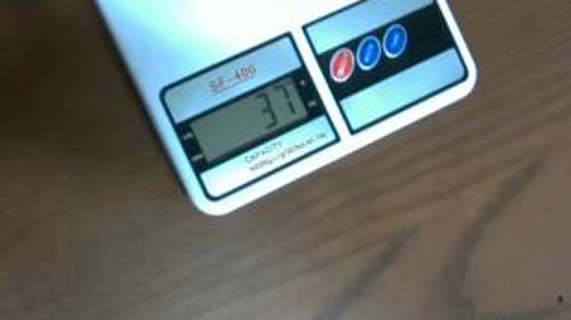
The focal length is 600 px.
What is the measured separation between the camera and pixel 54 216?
261 millimetres

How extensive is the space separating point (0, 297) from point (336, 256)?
0.15 metres

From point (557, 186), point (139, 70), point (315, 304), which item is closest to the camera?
point (139, 70)

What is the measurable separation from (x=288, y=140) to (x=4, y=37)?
143 mm

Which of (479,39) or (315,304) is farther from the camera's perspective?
(479,39)

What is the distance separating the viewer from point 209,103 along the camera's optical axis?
0.871 ft

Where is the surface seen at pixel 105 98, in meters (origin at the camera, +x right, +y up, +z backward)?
(-0.085, 0.029, -0.275)

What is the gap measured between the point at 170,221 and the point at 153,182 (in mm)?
20

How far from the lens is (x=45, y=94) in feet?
0.88

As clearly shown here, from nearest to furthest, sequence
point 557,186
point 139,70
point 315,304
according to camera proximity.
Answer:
1. point 139,70
2. point 315,304
3. point 557,186

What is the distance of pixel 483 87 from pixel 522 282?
3.86 inches

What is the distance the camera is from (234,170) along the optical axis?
0.27 m

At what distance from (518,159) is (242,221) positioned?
14.4 centimetres

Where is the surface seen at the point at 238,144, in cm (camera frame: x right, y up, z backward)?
(-2.2, 0.7, -26.8)

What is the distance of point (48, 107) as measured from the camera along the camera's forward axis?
26.8 cm

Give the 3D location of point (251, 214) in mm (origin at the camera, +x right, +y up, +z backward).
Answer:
(-17, -26, -283)

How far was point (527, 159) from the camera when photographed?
0.32 m

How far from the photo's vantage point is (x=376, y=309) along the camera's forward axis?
289 mm

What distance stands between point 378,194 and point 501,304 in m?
0.08

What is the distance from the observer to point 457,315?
298mm

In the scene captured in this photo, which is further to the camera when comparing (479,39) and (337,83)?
(479,39)

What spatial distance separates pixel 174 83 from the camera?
26.2cm

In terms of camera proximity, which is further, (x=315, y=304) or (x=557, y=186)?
(x=557, y=186)
